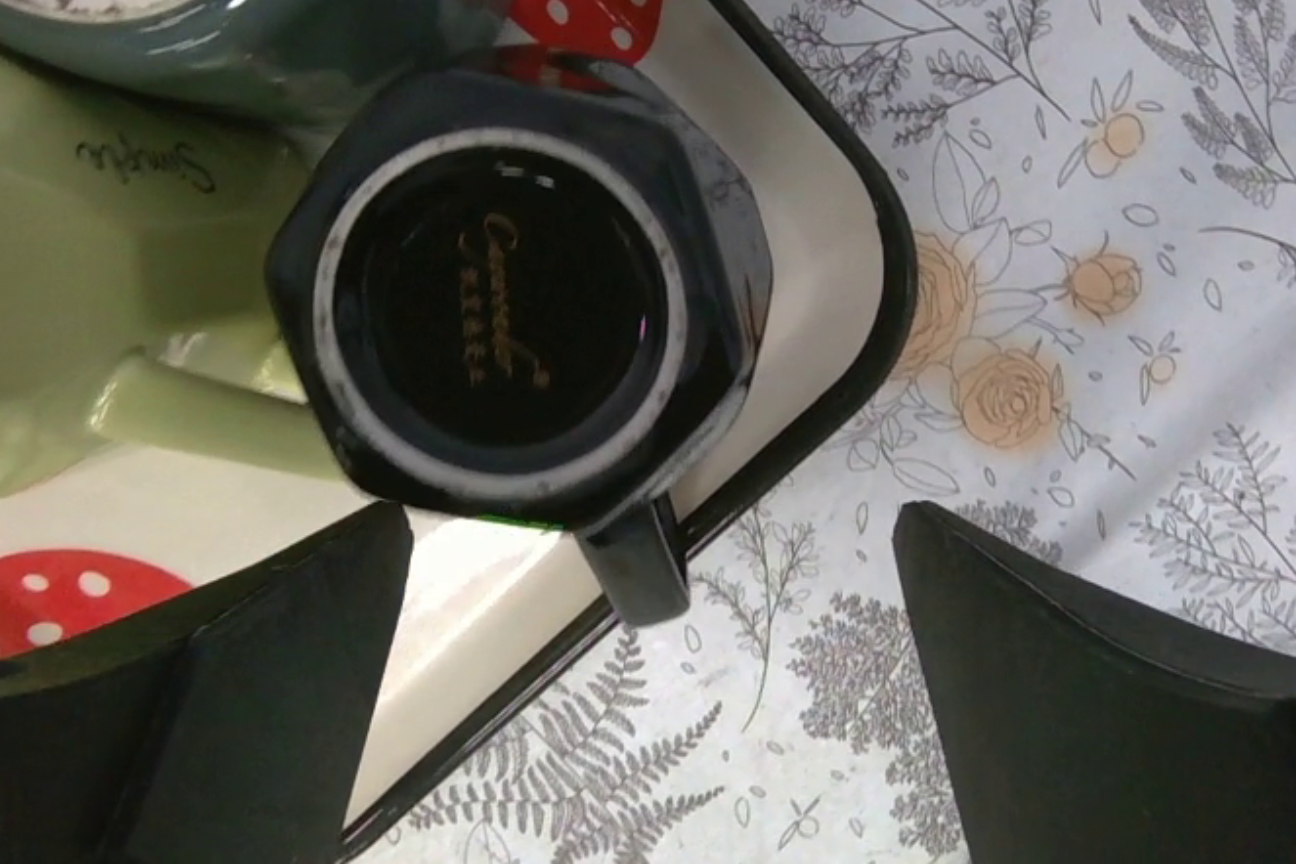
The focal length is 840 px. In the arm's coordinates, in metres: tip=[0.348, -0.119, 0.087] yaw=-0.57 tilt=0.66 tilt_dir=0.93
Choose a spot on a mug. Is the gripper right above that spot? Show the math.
Mug: pixel (522, 268)
Where the gripper would land: (656, 508)
Offset right in the image ≈ -0.018 m
Offset up in the image ≈ 0.044 m
Image right, in the arm's axes = (cos(yaw), sin(yaw)) = (cos(-0.57), sin(-0.57)) = (0.842, -0.540)
Image up, in the arm's axes = (-sin(yaw), cos(yaw)) = (0.540, 0.842)
Move = offset right × image right + offset up × image up = -0.018 × (0.842, -0.540) + 0.044 × (0.540, 0.842) = (0.009, 0.047) m
Goal = tip + move = (0.348, -0.119) + (0.009, 0.047) = (0.357, -0.072) m
Length of the move = √(0.009² + 0.047²) = 0.048 m
Lined up (within 0.02 m)? 0.048 ≥ 0.02, so no
